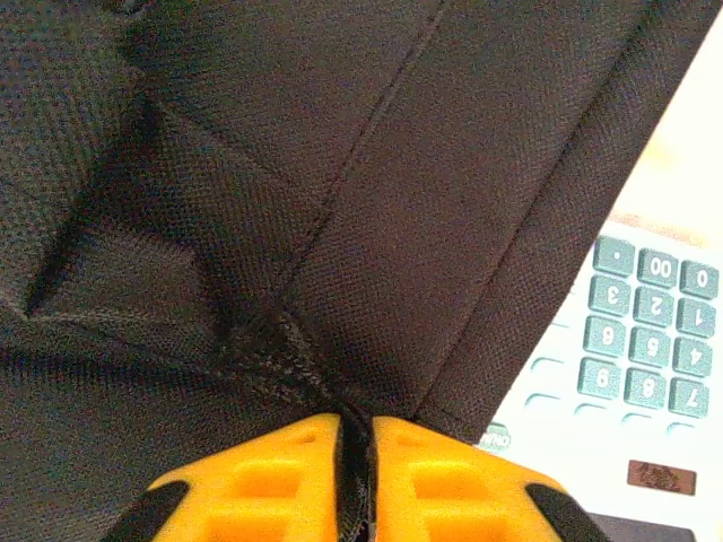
Input: distance from camera to the spot at 682,377?
a: 318 mm
b: 183 mm
c: 964 mm
d: 554 mm
Output: b
Input: If I'm looking through this camera, how far away is the spot at 502,302?
a: 101 mm
b: 153 mm
c: 231 mm
Output: a
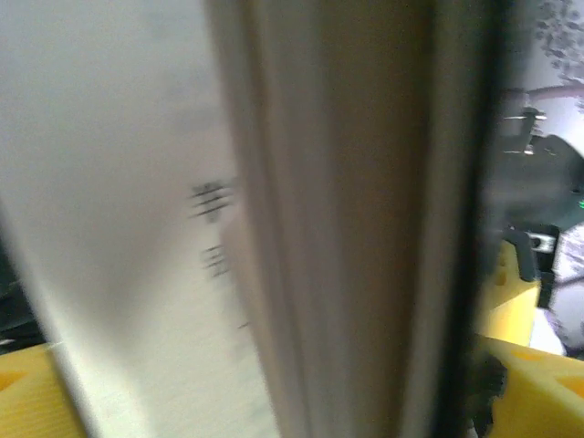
Input: distance from camera to the spot at 566,20?
a: 627 mm
b: 156 mm
c: 313 mm
Output: a
Input: If I'm looking through this camera, how far away is the spot at 514,384?
a: 156 mm
b: 73 mm
Output: b
